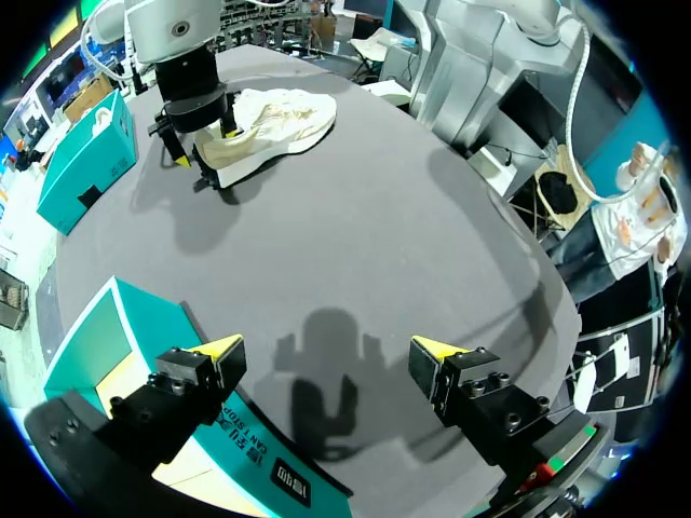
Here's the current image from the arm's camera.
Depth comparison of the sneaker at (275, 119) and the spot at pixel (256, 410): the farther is the sneaker at (275, 119).
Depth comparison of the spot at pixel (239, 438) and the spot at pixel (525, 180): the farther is the spot at pixel (525, 180).
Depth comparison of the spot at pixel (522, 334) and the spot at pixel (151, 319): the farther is the spot at pixel (522, 334).
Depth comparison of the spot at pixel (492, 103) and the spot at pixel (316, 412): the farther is the spot at pixel (492, 103).
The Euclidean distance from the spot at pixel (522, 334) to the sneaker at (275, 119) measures 566 millimetres.
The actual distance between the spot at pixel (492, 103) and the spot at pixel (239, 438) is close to 1020 millimetres.
